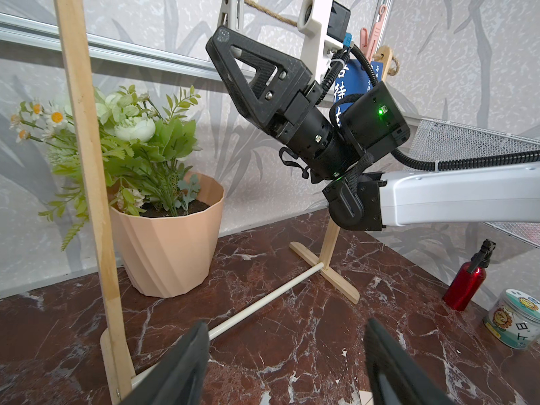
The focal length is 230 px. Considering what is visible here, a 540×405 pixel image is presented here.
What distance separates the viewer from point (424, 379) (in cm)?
6.1

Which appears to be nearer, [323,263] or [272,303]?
[272,303]

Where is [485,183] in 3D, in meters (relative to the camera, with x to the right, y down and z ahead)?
(0.219, -0.018, 0.215)

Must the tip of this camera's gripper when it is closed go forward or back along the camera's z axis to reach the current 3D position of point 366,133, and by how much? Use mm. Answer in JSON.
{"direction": "forward", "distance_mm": 157}

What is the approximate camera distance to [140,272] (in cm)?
40.9

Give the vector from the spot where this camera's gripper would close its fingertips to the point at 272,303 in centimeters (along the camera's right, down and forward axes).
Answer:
(0.0, 14.7, 37.8)

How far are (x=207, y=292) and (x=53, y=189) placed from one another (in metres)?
0.324

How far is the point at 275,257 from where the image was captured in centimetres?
60.4

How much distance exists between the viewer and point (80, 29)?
0.150 metres

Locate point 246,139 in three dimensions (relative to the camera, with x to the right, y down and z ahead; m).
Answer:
(-0.061, -0.161, 0.623)

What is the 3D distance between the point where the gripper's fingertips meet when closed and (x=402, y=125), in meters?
0.236

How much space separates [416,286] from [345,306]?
240mm

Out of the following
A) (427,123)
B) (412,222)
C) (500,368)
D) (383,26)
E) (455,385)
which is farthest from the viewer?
(383,26)

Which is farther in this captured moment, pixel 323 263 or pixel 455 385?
pixel 323 263

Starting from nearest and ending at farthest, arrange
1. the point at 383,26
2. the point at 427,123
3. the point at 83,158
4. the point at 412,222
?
1. the point at 83,158
2. the point at 412,222
3. the point at 427,123
4. the point at 383,26

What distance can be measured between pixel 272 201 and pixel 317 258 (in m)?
0.256

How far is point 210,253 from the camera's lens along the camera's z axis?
475 millimetres

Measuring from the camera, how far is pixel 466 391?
36.7cm

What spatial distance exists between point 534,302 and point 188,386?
71.4cm

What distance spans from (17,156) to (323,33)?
49.2cm

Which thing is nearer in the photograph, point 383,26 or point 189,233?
point 189,233

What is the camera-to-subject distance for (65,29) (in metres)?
0.146

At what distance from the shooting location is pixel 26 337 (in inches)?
14.45

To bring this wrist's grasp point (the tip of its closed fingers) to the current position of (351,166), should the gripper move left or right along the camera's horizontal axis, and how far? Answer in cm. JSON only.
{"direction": "right", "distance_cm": 9.8}

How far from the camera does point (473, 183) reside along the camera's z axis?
0.220 meters

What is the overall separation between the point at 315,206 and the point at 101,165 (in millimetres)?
818

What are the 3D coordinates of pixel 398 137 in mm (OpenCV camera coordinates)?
(146, -68, 246)
